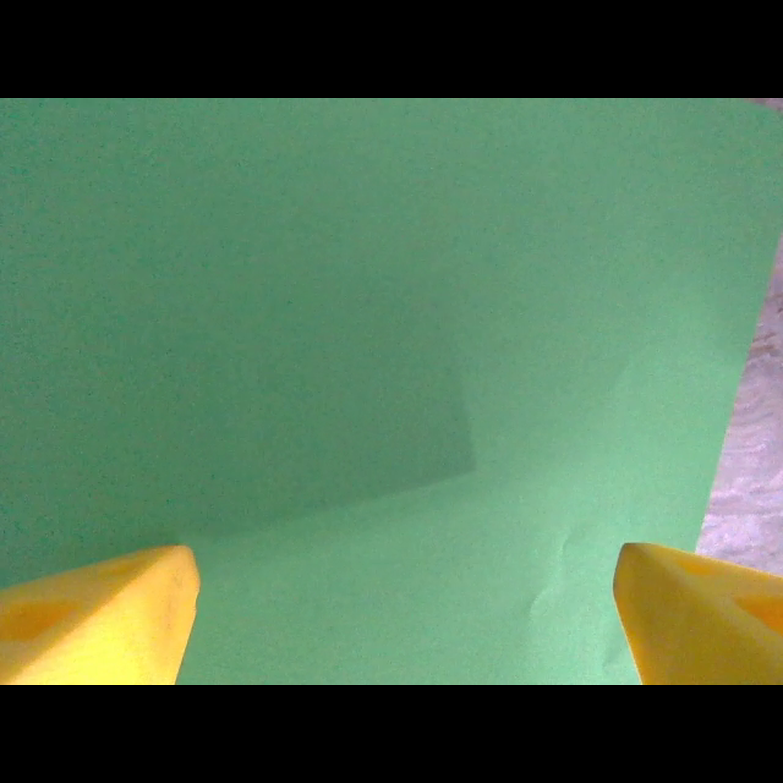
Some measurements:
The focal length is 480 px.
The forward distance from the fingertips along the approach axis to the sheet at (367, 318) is 26mm.
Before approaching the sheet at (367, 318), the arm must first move 8mm left and 43mm up.
